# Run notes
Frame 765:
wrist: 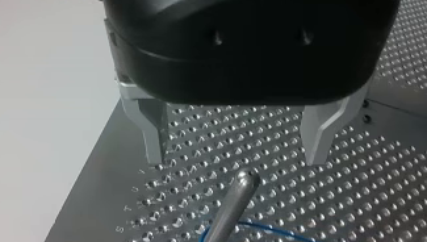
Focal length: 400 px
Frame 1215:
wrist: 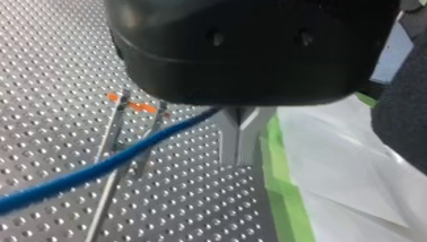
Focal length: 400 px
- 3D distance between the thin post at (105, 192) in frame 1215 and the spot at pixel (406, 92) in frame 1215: 72.2cm
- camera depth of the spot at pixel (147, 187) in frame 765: 35.1cm
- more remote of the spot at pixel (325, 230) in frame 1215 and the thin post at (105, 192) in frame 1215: the spot at pixel (325, 230) in frame 1215
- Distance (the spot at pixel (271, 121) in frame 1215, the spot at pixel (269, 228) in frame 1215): 24.3cm
